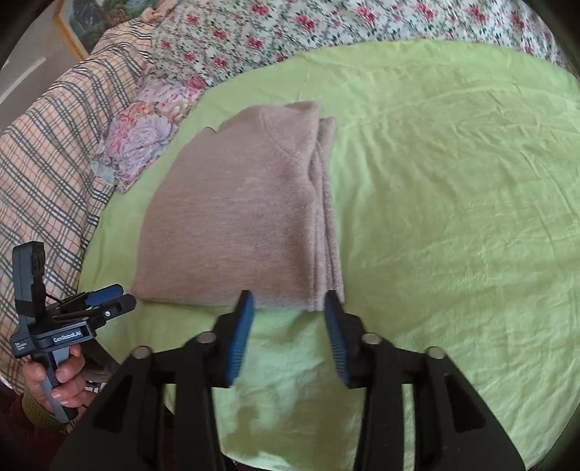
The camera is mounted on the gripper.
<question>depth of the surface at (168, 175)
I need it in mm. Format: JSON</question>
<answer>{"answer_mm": 274}</answer>
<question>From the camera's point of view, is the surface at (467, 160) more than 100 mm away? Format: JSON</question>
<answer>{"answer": true}</answer>
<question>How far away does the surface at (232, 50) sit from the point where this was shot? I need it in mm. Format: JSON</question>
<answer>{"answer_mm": 454}</answer>
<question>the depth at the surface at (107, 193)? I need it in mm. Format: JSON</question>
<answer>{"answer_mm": 541}</answer>
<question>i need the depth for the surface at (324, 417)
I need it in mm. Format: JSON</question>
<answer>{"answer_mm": 116}</answer>
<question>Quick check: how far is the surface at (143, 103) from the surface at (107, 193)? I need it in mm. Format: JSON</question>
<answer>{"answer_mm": 323}</answer>
